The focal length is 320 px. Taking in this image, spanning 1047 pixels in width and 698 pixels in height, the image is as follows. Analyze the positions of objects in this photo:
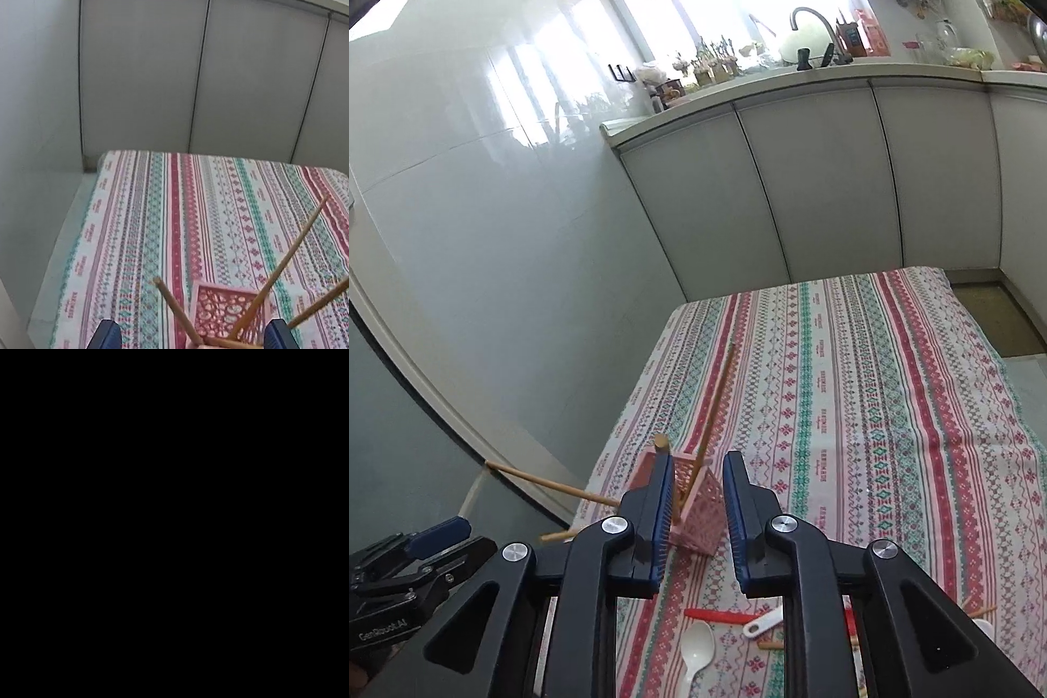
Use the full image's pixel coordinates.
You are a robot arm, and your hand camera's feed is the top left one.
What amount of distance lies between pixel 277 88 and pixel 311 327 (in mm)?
889

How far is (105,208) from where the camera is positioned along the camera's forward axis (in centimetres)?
55.5

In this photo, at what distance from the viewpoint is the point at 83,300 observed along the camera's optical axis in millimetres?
379

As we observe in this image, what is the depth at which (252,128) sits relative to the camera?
1156 mm

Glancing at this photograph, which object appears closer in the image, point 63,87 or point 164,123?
point 63,87

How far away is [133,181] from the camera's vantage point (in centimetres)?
63.4

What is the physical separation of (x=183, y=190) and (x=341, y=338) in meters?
0.39

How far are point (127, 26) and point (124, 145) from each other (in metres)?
0.45

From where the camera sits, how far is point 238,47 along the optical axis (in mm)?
1002

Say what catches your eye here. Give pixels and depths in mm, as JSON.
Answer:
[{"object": "pink holder", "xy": [222, 347], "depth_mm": 242}, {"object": "worktop", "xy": [147, 232], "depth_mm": 513}]

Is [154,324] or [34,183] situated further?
[34,183]

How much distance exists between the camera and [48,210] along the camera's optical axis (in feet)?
2.77

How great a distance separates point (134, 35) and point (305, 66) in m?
0.58

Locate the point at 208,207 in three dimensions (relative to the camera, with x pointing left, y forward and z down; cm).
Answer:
(-6.2, 58.5, 6.0)

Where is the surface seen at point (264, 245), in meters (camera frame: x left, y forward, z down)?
(-0.149, 0.510, 0.116)

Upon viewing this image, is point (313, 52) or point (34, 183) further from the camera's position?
point (313, 52)

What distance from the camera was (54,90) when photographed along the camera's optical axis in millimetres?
828

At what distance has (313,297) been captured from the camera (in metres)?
0.41
